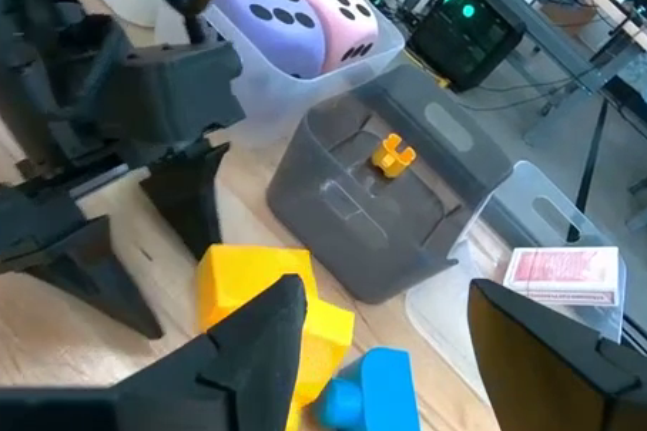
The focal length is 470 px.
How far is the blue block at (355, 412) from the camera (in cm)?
28.0
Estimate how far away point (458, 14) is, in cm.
273.0
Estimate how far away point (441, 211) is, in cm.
45.8
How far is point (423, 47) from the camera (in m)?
2.895
